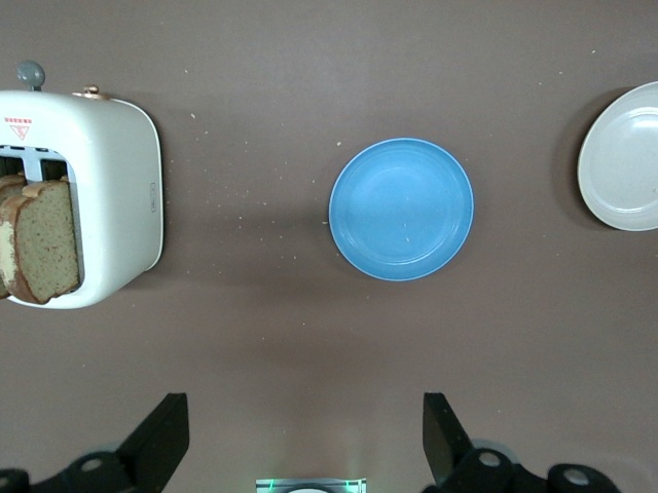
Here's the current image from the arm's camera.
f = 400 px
**Question:** A puck slides from the toaster @ column 87, row 136 horizontally toward the left border of the image. Will it go over the image's central vertical line?
**Answer:** no

**Question:** In the picture, is moving to the bread slice @ column 37, row 236 from the centre a move away from or towards the left edge?
**Answer:** towards

**Question:** Relative to the bread slice @ column 37, row 236, which way, left or right in the camera view, is the gripper's sideways misalignment?
**Answer:** right

